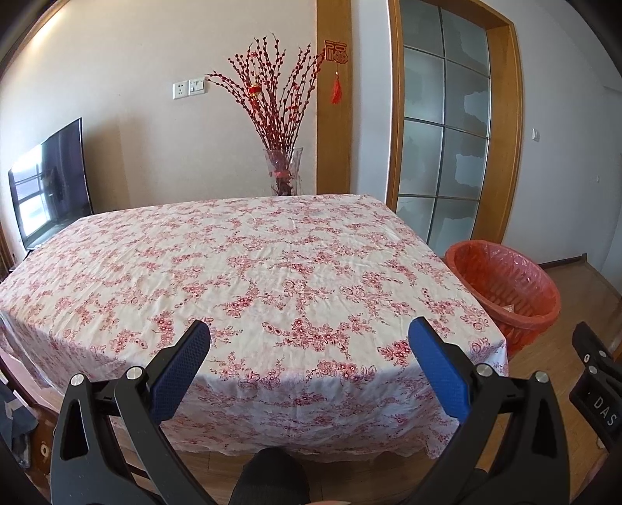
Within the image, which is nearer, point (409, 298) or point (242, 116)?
point (409, 298)

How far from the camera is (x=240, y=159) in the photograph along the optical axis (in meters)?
1.02

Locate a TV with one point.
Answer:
[49,183]

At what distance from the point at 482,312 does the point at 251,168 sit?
41.42 inches

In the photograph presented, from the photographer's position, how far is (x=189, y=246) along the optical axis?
41.9 centimetres

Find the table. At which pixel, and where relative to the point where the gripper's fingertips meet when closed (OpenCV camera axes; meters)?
[241, 268], offset (-0.105, -0.010, 0.225)

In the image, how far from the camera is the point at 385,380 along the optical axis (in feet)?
0.68

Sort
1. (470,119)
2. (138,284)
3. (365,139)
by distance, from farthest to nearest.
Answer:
(470,119)
(365,139)
(138,284)

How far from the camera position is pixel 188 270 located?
1.137ft

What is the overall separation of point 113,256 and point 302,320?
427 mm

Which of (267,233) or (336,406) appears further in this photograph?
(267,233)

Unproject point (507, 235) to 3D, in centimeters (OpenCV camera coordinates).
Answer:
(151.0, -12.7, 136.8)

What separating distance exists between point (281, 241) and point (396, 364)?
303mm

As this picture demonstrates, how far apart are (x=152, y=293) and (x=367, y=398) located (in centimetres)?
31.7

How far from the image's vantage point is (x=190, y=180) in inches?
41.03

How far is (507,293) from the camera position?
1.450ft

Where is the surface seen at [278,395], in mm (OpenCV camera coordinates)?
(-32, 143, 207)

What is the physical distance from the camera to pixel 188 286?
309 millimetres

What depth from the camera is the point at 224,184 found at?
107.1 centimetres
